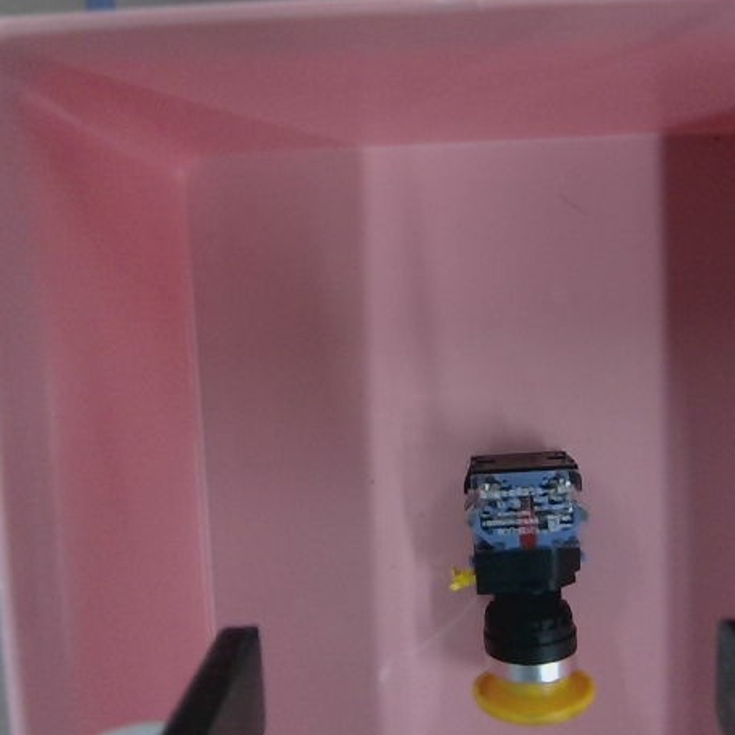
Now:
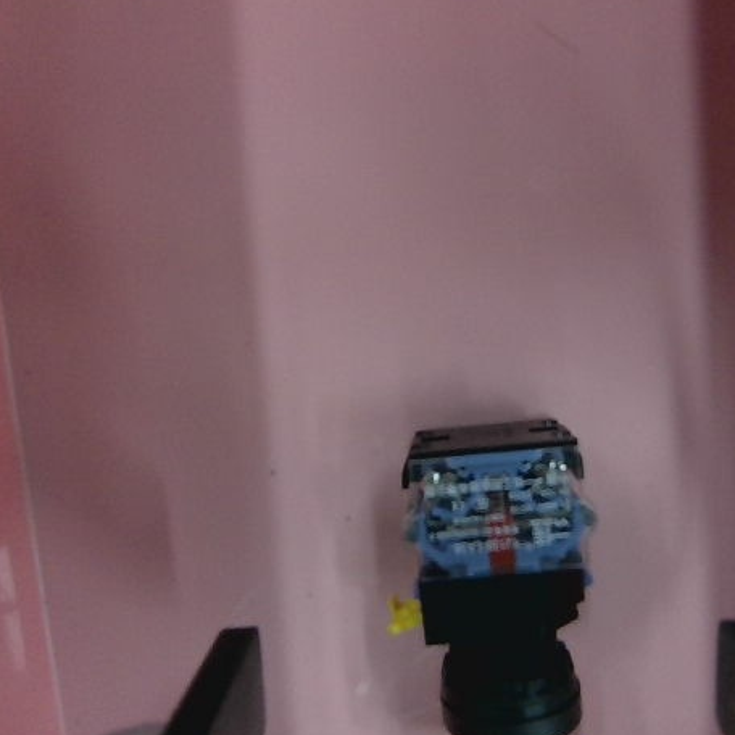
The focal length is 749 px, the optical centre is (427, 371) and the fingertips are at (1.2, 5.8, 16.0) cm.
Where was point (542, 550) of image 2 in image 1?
[553, 535]
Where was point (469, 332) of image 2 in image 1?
[508, 390]
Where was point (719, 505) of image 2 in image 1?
[675, 509]
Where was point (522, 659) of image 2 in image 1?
[539, 605]
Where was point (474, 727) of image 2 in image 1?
[506, 649]
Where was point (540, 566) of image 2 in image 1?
[552, 545]
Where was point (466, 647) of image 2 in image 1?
[503, 596]
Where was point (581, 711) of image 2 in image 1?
[576, 644]
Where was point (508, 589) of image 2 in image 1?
[531, 559]
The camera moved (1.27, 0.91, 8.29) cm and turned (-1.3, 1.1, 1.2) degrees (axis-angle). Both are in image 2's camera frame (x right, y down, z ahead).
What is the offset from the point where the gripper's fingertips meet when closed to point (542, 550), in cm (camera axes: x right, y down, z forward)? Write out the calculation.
Same point in image 1: (553, 535)
Lens distortion: small
With the camera's turn undone = (553, 535) rotated by (1.3, -1.1, -1.2) degrees = (541, 514)
Parallax in y = 514 − 550 = -36 px
Pixels from centre = 514 − 371 = 143 px
Depth = (focal length × move down − pixels from centre × move ahead) ÷ parallax = (749 × 0.91 − 143 × 8.29) ÷ (-36) = (681.59 − 1185.47) ÷ (-36) = -503.88 ÷ (-36) = 14.0 cm
Right of the camera = (x − centre x) × depth ÷ focal length = (542 − 427) × 14.0 ÷ 749 = 2.1 cm
Down from the camera = (y − centre y) × depth ÷ focal length = (550 − 371) × 14.0 ÷ 749 = 3.3 cm
From the fingertips = (right, down, depth) − fingertips = (2.1, 3.3, 14.0) − (1.2, 5.8, 16.0) = (0.9, -2.5, -2.0) cm
Between the fingers? no
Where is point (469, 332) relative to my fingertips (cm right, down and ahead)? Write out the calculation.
Same point in image 1: (508, 390)
Lens distortion: small
With the camera's turn undone = (508, 390) rotated by (1.3, -1.1, -1.2) degrees = (494, 371)
Parallax in y = 371 − 332 = 39 px
Pixels from centre = 371 − 371 = 0 px
Depth = (focal length × move down − pixels from centre × move ahead) ÷ parallax = (749 × 0.91 − 0 × 8.29) ÷ 39 = (681.59 − 0) ÷ 39 = 681.59 ÷ 39 = 17.5 cm
Right of the camera = (x − centre x) × depth ÷ focal length = (469 − 427) × 17.5 ÷ 749 = 1.0 cm
Down from the camera = (y − centre y) × depth ÷ focal length = (332 − 371) × 17.5 ÷ 749 = -0.9 cm
From the fingertips = (right, down, depth) − fingertips = (1.0, -0.9, 17.5) − (1.2, 5.8, 16.0) = (-0.2, -6.7, 1.5) cm
Between the fingers? no
